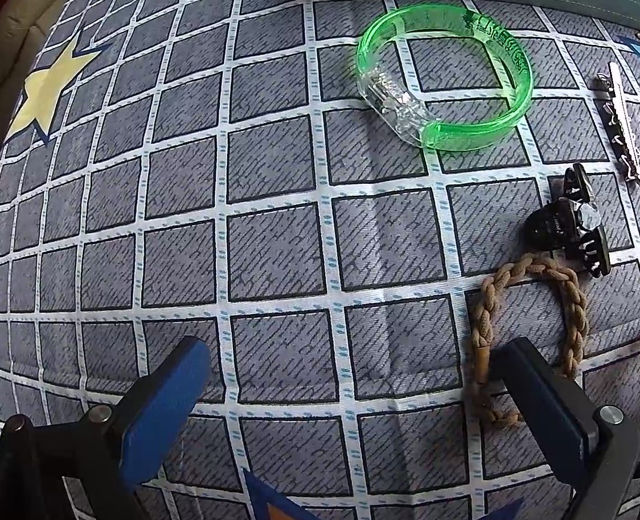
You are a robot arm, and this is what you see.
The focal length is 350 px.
[request] Estimate the distance that separates point (278, 64) and the silver barrette at (622, 123). No need to be exact.
[reply] ~16 cm
[request] How far back from point (548, 180) is point (278, 64) along the optical axis? No need to be exact.
[reply] Around 3 cm deeper.
[request] Can you measure point (548, 180) to point (311, 83)? No need to be exact.
[reply] Best guess: 11 cm.
[request] Quick one: point (111, 136) or point (511, 314), which is farther out from the camera?
[reply] It would be point (111, 136).
[request] What is the true 3D distance from point (194, 160) to point (511, 314)? No need to be exact.
[reply] 14 cm
[request] Answer this for the image: point (311, 83) closer to the camera than point (517, 173)? Yes or no?
[reply] no
[request] How far off is the silver barrette at (622, 123) from whoever took this picture? No need to be exact.
[reply] About 10 cm from the camera.
[request] Tell me the distance between the camera and point (194, 160). No need to be exact.
[reply] Estimated at 14 cm.
